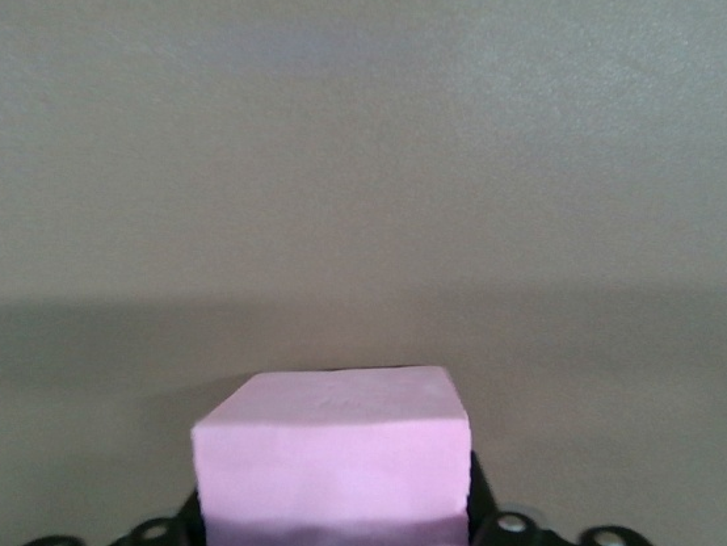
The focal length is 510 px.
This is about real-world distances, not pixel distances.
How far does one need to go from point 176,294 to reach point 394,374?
0.259 ft

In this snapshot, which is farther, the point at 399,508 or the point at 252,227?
the point at 252,227

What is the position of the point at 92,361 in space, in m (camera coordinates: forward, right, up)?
(0.179, -0.094, -0.031)

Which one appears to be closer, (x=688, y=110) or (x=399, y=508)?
(x=399, y=508)

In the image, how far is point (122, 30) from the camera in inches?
6.47

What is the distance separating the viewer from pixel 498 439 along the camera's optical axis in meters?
0.18

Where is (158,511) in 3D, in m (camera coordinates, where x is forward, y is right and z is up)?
(0.185, -0.075, -0.087)

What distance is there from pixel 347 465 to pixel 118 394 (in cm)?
10.7

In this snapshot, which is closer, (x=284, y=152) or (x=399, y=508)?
(x=399, y=508)

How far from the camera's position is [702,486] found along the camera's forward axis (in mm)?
180

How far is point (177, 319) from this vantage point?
0.18 meters

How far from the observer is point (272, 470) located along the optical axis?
0.370ft

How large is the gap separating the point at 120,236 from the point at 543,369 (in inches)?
6.00

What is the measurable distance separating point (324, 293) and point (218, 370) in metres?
0.05

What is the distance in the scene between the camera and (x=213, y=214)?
0.17 m

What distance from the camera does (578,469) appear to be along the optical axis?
18.0cm

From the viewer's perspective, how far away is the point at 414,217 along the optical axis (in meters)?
0.17

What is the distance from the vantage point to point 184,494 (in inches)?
7.27

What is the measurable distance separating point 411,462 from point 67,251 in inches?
5.38

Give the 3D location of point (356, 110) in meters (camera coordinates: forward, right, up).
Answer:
(0.166, -0.002, 0.053)

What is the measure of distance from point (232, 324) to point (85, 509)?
0.09m
